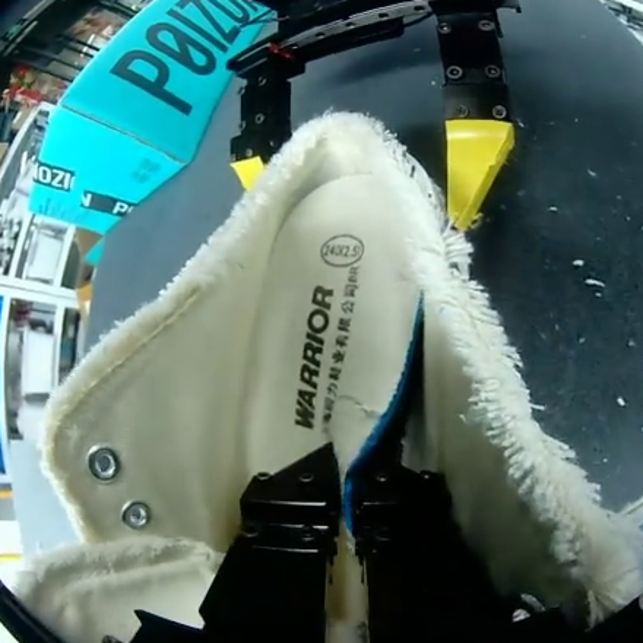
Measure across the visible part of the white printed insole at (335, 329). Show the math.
Actual span ≈ 5.1 cm
Endpoints: (259, 312), (409, 346)
Apparent span = √((409 - 259)² + (346 - 312)²) = 154 px
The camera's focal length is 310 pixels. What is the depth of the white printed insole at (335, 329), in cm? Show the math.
Depth = focal length × actual span / apparent span = 310 × 5.1 / 154 = 10.3 cm
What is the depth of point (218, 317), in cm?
8.9
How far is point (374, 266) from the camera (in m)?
0.098
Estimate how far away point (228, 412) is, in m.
0.093
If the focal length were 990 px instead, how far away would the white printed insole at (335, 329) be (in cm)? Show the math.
Depth = focal length × actual span / apparent span = 990 × 5.1 / 154 = 32.8 cm
